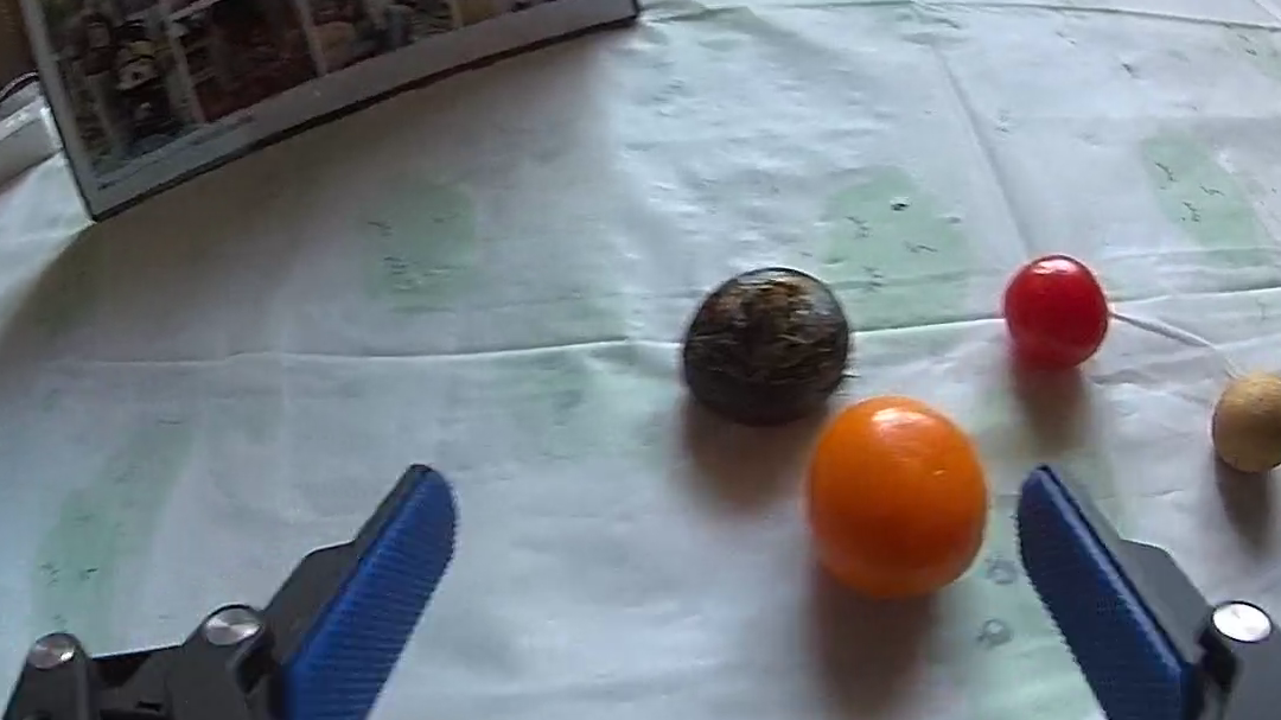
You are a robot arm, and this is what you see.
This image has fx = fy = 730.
will need to grip the dark round fruit seen at (768,348), how wide is it
No need to be exact.
Answer: Roughly 0.04 metres.
What distance separates the red tomato seen at (1057,305) from the camera? No need to be exact.
Answer: Maybe 0.17 metres.
